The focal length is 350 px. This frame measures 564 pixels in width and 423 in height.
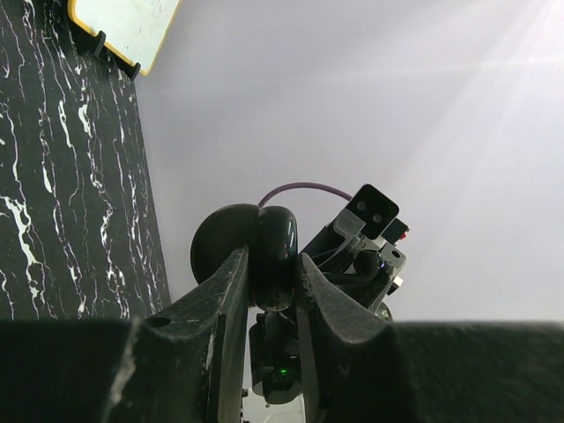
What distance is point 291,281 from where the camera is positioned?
0.140 meters

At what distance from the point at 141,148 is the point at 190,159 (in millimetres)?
103

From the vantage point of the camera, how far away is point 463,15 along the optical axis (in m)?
0.712

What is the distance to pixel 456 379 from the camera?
32 millimetres

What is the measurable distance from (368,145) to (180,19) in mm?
461

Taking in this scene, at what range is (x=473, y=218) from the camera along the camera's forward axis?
30.44 inches

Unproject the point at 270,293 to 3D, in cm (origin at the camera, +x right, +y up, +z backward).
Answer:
(-0.2, -3.2, -13.9)

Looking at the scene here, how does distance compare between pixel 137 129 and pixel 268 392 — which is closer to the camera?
pixel 268 392

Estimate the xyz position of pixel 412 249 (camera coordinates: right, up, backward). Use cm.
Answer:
(30.9, -8.1, -77.6)

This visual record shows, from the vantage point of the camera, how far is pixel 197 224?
2.428 feet

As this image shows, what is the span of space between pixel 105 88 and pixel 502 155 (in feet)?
2.617

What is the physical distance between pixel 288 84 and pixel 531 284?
2.388ft

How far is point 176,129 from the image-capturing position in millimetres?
710

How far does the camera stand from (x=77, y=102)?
0.423 metres

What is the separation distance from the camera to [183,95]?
0.702 metres

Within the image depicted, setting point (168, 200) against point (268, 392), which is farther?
point (168, 200)

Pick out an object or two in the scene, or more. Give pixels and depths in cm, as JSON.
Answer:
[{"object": "glossy black round charging case", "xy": [277, 236], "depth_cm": 13.9}]

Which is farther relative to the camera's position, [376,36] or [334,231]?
[376,36]
